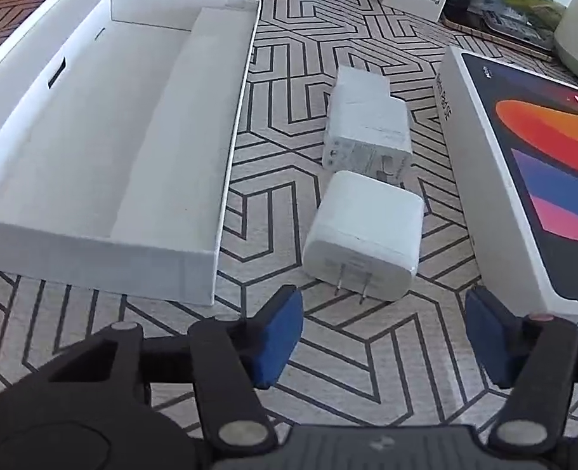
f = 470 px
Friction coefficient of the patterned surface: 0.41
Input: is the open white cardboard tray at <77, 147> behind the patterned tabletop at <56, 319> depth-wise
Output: yes
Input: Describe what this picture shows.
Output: A gripper with dark fingers is over a surface patterned with dark lines, where a white two-pronged charger, another white blocky object, an open white tray and a white box with a colourful design are laid out.
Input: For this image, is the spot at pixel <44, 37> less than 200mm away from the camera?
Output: no
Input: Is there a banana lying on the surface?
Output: No, there is no banana on the surface.
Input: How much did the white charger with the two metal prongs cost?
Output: The photo doesn't show what the charger cost, so I can't tell.
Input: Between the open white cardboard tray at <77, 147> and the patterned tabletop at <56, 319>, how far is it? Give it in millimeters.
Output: 112
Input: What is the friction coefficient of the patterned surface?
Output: The friction coefficient of the patterned surface is 0.41.
